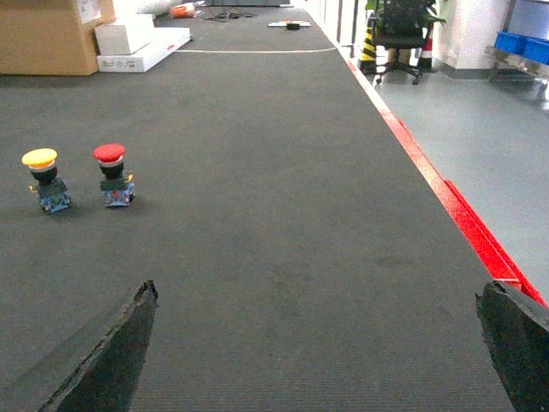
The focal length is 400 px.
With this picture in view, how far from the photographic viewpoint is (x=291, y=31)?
185.0 centimetres

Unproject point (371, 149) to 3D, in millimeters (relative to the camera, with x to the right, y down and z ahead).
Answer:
(174, -101, 723)

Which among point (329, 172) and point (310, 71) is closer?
point (329, 172)

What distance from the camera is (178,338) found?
1.174 feet

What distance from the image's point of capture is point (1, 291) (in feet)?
1.333

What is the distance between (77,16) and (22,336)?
978 mm

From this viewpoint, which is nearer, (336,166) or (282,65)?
(336,166)

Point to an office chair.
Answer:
[400, 22]

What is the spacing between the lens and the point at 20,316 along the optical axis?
37.8 cm

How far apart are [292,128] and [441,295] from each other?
0.489 m

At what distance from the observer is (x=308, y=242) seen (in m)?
0.479

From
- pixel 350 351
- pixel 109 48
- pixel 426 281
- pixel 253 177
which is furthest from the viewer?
pixel 109 48

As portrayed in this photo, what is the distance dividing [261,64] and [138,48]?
37.7 centimetres

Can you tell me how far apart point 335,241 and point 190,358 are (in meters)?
0.217

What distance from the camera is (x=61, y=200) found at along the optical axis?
527 millimetres

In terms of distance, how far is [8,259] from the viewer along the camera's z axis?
448 mm

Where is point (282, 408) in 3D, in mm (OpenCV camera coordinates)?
(6, 154, 307)

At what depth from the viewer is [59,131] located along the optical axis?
2.572 feet
